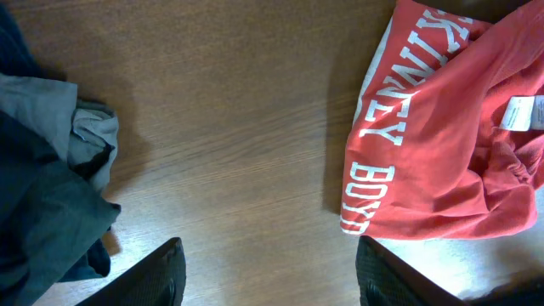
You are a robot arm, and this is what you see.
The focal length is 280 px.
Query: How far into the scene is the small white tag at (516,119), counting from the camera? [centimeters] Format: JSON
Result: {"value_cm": 26.2}
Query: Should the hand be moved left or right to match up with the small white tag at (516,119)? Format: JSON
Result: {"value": "right"}
